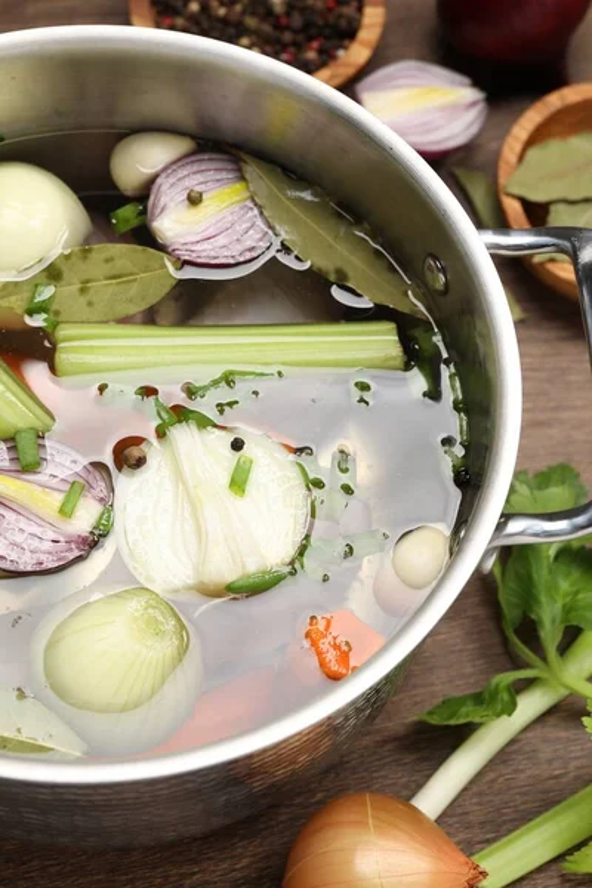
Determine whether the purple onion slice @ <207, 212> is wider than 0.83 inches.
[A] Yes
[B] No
[A]

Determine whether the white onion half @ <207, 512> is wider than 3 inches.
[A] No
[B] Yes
[A]

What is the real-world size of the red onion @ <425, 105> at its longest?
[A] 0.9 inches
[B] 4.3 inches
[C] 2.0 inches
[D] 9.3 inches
[C]

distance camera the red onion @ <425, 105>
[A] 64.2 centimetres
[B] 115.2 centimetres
[A]

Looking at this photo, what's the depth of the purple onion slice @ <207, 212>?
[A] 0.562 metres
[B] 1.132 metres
[A]

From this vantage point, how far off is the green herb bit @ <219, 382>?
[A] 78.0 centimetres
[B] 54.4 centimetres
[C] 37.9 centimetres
[B]

